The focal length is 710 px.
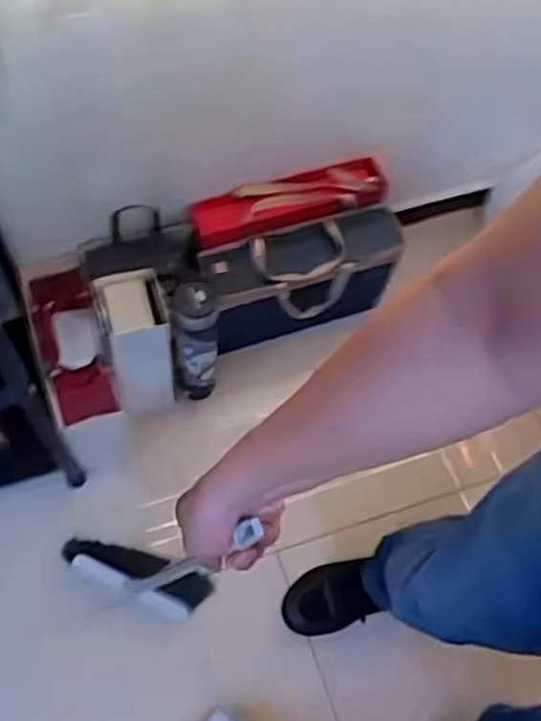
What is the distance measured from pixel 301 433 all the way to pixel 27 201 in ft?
2.714

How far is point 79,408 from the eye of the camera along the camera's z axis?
1.158 m

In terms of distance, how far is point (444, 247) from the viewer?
174.2 centimetres

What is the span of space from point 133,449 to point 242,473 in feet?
3.035

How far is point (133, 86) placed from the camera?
98.8cm

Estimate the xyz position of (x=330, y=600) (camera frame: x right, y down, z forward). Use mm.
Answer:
(97, 423, 1295)

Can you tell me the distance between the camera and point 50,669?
1.260 metres

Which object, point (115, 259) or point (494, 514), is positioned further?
point (115, 259)

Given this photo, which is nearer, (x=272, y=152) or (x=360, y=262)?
(x=272, y=152)

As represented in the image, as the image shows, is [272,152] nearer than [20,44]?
No

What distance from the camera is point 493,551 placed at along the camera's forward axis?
2.368 feet

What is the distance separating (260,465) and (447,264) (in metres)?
0.208

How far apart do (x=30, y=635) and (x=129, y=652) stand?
0.606ft

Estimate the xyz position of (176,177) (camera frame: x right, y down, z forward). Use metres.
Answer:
(-0.171, -0.324, 1.234)

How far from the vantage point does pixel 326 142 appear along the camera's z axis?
4.081 feet

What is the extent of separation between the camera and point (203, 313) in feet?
3.768

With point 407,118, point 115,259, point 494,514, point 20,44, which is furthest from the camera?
point 115,259

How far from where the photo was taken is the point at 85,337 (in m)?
1.240

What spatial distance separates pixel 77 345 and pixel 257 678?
0.693 meters

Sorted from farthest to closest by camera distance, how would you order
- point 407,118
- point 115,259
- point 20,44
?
point 115,259 > point 407,118 > point 20,44

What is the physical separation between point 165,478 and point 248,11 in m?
0.920

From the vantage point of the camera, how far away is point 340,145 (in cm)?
126.8

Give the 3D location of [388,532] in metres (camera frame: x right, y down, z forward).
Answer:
(0.185, 0.279, 1.204)
